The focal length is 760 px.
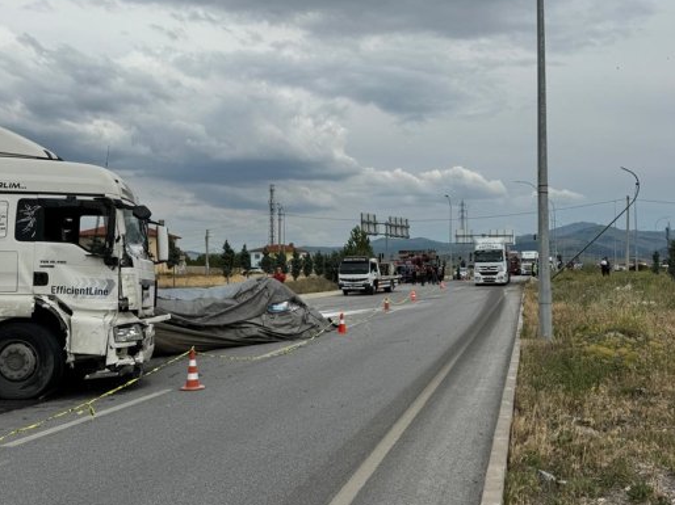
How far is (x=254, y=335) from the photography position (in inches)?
665

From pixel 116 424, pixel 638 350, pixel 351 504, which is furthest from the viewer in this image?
pixel 638 350

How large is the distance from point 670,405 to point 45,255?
26.3 ft

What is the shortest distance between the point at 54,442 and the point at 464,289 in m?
46.5

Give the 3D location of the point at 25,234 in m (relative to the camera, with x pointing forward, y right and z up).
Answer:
(10.16, -4.13, 0.24)

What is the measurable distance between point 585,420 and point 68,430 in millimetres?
5459

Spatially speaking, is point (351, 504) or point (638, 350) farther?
point (638, 350)

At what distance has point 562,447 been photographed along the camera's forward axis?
22.3ft

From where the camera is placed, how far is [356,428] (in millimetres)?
8018

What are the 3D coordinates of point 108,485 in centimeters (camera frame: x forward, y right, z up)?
(599, -179, -183)

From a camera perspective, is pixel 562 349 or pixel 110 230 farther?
pixel 562 349

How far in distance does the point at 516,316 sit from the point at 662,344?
449 inches

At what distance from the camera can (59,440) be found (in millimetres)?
7652

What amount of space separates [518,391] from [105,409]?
17.0 ft

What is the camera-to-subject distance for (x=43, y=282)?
10.1 m

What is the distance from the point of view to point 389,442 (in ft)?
24.2

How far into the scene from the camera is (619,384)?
9.96 m

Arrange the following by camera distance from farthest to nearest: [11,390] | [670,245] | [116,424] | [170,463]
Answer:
[670,245] > [11,390] > [116,424] > [170,463]

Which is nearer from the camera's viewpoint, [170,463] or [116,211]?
[170,463]

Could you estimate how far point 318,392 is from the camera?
10.3m

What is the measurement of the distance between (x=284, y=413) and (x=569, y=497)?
13.7 ft

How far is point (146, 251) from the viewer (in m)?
11.7

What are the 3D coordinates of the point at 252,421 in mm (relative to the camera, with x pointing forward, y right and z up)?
(8411, -933, -1870)
